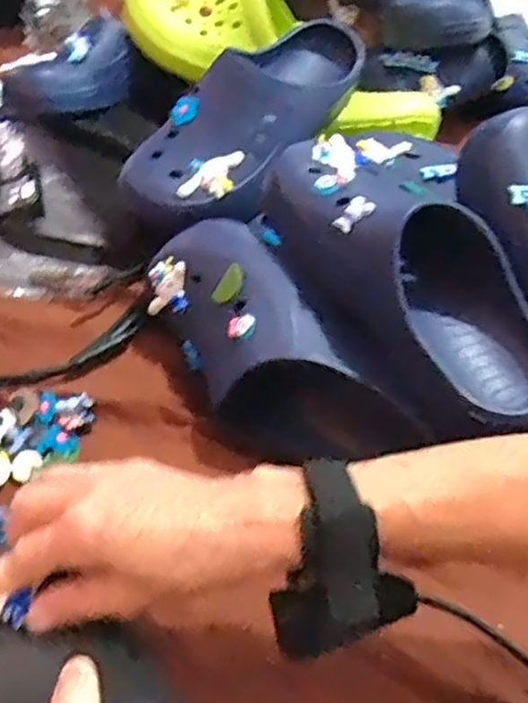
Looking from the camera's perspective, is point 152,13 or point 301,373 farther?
point 152,13

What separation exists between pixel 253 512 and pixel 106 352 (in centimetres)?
26.3

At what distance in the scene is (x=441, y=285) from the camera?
51.3 centimetres

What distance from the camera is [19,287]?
0.596 metres

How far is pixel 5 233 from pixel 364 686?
1.560 feet

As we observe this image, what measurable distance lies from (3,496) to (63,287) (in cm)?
20.8

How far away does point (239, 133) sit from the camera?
597 millimetres

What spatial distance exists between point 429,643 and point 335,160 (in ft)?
1.075

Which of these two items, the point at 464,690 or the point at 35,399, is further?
the point at 35,399

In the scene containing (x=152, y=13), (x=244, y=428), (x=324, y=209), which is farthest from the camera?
(x=152, y=13)

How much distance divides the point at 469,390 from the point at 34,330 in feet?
1.171

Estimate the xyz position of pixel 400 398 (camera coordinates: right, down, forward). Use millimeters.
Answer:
(88, 29, 468)

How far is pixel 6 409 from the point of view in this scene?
0.519 meters

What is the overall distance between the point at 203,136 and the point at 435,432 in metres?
0.315

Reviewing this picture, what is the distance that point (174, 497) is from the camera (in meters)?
0.362

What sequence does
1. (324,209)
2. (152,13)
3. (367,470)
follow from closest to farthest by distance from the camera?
(367,470) < (324,209) < (152,13)

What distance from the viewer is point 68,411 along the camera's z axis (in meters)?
0.518

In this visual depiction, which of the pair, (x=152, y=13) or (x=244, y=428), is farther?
(x=152, y=13)

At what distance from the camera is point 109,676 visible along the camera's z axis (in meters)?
0.342

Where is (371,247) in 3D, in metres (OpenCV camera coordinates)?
(0.074, -0.074, 0.485)

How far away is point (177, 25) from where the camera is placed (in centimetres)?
73.8

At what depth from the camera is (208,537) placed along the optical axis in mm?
340

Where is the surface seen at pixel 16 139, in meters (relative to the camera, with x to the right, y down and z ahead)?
(-0.288, -0.247, 0.762)
